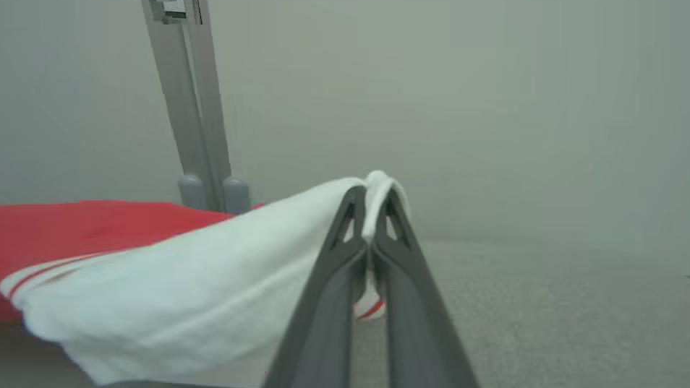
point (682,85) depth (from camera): 45.1cm.
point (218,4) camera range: 42.1cm.
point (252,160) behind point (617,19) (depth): 14.4cm.
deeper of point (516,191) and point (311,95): Point (516,191).
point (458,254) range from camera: 29.2cm.
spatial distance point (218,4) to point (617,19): 49.1cm.
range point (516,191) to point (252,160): 42.0cm.
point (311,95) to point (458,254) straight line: 30.1cm.
